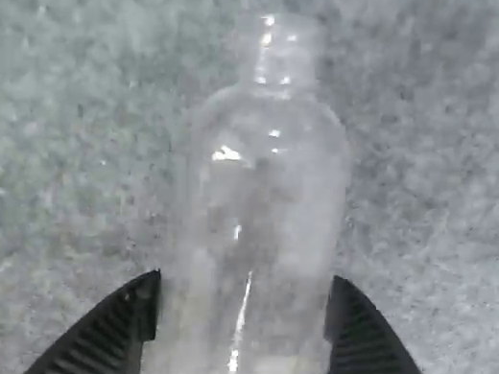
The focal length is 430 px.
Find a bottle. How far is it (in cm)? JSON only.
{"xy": [249, 274], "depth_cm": 13.0}
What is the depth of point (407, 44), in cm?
12.5
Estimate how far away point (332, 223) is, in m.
0.134
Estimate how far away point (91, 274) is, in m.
0.137
